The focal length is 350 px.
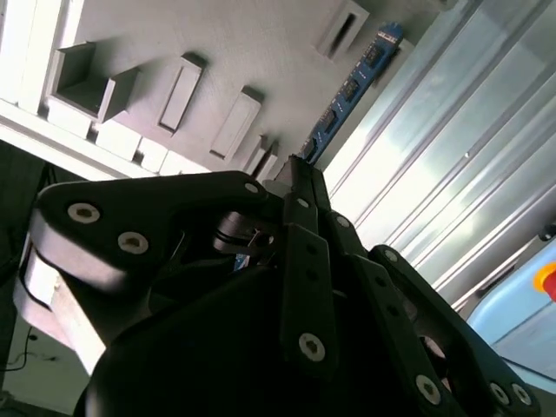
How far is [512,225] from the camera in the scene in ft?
1.039

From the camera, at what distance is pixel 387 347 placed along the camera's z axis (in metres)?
0.075

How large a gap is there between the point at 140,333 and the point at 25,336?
6.374 feet

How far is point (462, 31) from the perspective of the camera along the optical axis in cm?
23.6

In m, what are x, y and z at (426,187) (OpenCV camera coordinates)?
(0.130, -0.016, 0.299)

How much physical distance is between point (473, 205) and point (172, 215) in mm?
299

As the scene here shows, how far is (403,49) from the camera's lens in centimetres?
21.6

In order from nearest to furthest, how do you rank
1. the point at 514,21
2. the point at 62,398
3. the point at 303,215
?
the point at 303,215 → the point at 514,21 → the point at 62,398

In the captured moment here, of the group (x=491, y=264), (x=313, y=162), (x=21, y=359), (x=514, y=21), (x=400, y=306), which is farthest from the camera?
(x=21, y=359)

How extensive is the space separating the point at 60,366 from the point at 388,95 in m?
1.985

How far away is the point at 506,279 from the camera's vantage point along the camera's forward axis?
0.307 meters

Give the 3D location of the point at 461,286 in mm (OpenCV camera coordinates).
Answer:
(193, 84, 357)

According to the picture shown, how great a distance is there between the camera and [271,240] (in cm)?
11.5

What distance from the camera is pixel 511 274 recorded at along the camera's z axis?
0.997ft

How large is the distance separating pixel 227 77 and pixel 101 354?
222 mm

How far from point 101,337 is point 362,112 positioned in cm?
24.2

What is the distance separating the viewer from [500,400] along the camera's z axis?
80 millimetres

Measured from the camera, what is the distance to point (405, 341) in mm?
78

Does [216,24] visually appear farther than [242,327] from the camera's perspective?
Yes

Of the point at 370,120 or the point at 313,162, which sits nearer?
the point at 313,162

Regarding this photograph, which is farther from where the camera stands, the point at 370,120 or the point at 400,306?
the point at 370,120

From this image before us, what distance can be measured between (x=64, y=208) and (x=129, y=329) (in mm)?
31

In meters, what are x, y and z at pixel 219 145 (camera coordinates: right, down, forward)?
(-0.045, -0.047, 0.268)
